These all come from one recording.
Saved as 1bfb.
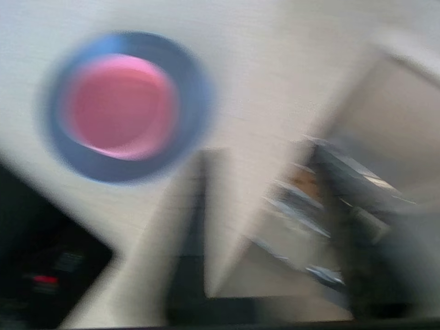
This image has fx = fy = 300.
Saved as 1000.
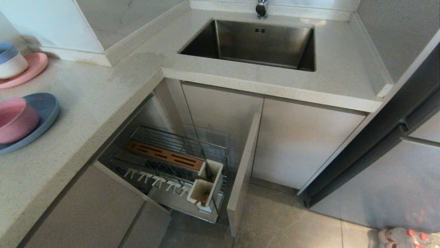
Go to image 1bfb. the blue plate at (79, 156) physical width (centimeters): 21.6
